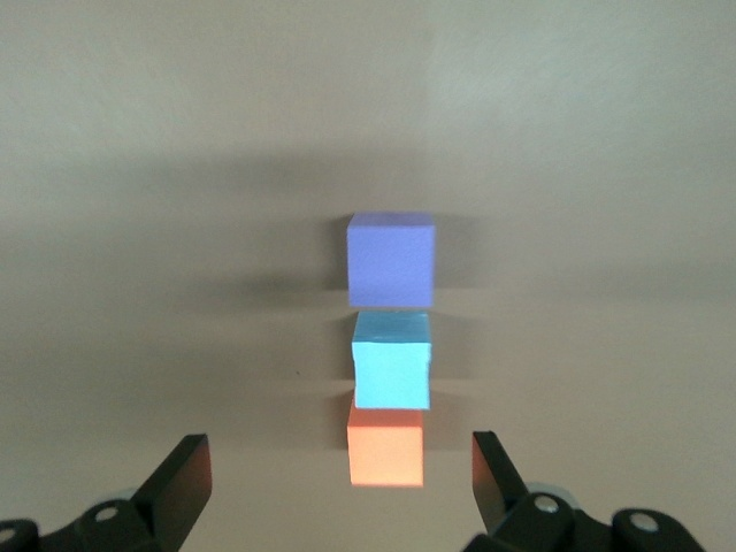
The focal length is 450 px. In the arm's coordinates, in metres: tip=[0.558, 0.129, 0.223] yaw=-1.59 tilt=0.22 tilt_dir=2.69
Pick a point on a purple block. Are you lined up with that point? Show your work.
Purple block: at (392, 259)
Where the gripper would land: (374, 289)
Gap right in the image ≈ 0.013 m
Gap up in the image ≈ 0.023 m
Image right, in the arm's axes = (cos(yaw), sin(yaw)) = (cos(-1.59), sin(-1.59)) = (-0.019, -1.000)
Image up, in the arm's axes = (-sin(yaw), cos(yaw)) = (1.000, -0.019)
Move = gap right × image right + gap up × image up = 0.013 × (-0.019, -1.000) + 0.023 × (1.000, -0.019) = (0.023, -0.013) m
Target = tip + move = (0.558, 0.129) + (0.023, -0.013) = (0.581, 0.116) m
Distance to move = √(0.023² + (-0.013)²) = 0.026 m
Lined up (within 0.02 m)? 0.026 ≥ 0.02, so no
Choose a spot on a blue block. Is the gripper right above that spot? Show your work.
Blue block: at (392, 360)
Where the gripper would land: (374, 289)
Gap right in the image ≈ 0.013 m
Gap up in the image ≈ -0.058 m
Image right, in the arm's axes = (cos(yaw), sin(yaw)) = (cos(-1.59), sin(-1.59)) = (-0.019, -1.000)
Image up, in the arm's axes = (-sin(yaw), cos(yaw)) = (1.000, -0.019)
Move = gap right × image right + gap up × image up = 0.013 × (-0.019, -1.000) + (-0.058) × (1.000, -0.019) = (-0.058, -0.012) m
Target = tip + move = (0.558, 0.129) + (-0.058, -0.012) = (0.500, 0.117) m
Distance to move = √((-0.058)² + (-0.012)²) = 0.059 m
Lined up (within 0.02 m)? 0.059 ≥ 0.02, so no
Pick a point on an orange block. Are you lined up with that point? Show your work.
Orange block: at (385, 454)
Where the gripper would land: (374, 289)
Gap right in the image ≈ 0.008 m
Gap up in the image ≈ -0.147 m
Image right, in the arm's axes = (cos(yaw), sin(yaw)) = (cos(-1.59), sin(-1.59)) = (-0.019, -1.000)
Image up, in the arm's axes = (-sin(yaw), cos(yaw)) = (1.000, -0.019)
Move = gap right × image right + gap up × image up = 0.008 × (-0.019, -1.000) + (-0.147) × (1.000, -0.019) = (-0.147, -0.005) m
Target = tip + move = (0.558, 0.129) + (-0.147, -0.005) = (0.411, 0.124) m
Distance to move = √((-0.147)² + (-0.005)²) = 0.147 m
Lined up (within 0.02 m)? 0.147 ≥ 0.02, so no
